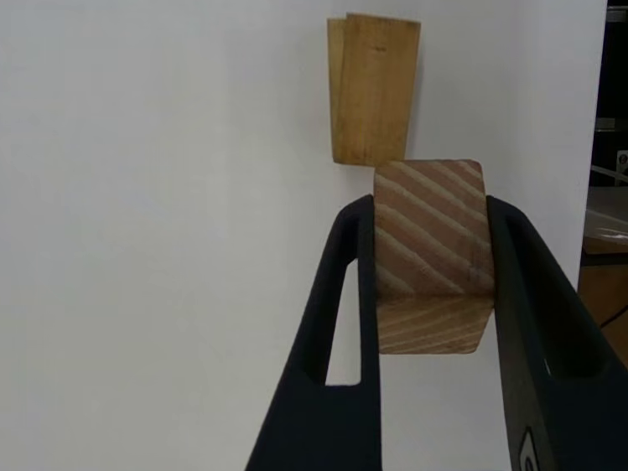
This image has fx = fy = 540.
**Question:** Where in the image can you see a flat rectangular block? It may not be in the frame, in which case answer skip.
**Answer:** [371, 88]

**Question:** Would the spot at [130, 304] be more than 60 centimeters from the camera in this shot? Reply YES or NO.
**Answer:** NO

**Question:** From this vantage point, how far off is the spot at [433, 325]?
**Answer:** Looks like 11.5 centimeters.

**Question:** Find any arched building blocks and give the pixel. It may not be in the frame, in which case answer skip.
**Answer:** skip

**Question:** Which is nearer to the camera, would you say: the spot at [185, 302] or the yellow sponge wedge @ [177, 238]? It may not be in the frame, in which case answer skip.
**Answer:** skip

